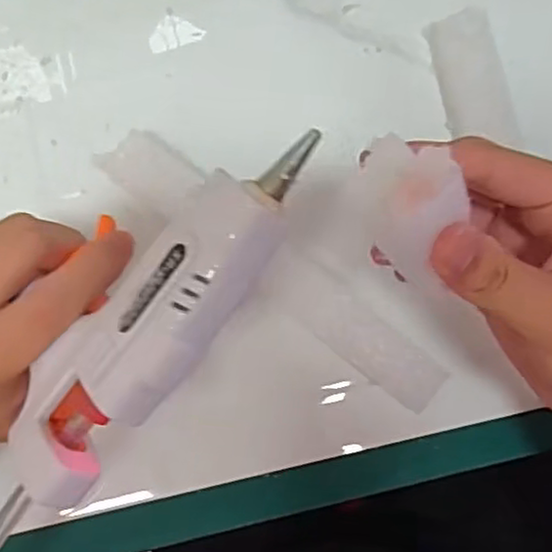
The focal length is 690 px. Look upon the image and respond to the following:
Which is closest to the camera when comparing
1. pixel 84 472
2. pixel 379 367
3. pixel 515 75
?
pixel 84 472

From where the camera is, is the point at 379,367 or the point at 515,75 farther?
the point at 515,75

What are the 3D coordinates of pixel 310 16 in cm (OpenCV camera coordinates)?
(1.8, -14.7, 39.6)

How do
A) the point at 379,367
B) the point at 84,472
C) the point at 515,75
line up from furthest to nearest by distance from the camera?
1. the point at 515,75
2. the point at 379,367
3. the point at 84,472

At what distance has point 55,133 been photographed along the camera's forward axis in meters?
0.381

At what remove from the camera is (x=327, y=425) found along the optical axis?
14.57 inches

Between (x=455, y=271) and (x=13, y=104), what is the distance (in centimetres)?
27.1

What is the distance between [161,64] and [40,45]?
7.0 cm

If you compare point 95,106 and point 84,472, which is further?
point 95,106

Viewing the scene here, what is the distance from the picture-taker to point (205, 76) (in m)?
0.388

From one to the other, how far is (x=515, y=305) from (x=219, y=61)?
9.04 inches

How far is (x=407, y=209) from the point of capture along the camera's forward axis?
218 millimetres

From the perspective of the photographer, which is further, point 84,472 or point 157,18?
point 157,18

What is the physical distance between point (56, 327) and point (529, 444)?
265 mm

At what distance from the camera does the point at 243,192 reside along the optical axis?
201mm

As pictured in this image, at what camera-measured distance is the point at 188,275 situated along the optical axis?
0.199m

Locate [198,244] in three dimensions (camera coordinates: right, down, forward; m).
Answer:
(-0.023, -0.009, 0.199)

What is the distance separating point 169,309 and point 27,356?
0.061 metres

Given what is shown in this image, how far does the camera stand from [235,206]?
201 mm

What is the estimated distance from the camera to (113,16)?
0.389 metres

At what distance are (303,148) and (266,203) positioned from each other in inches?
0.77

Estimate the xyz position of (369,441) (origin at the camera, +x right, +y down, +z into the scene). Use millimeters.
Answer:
(49, 89, 368)

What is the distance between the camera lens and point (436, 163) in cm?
21.5
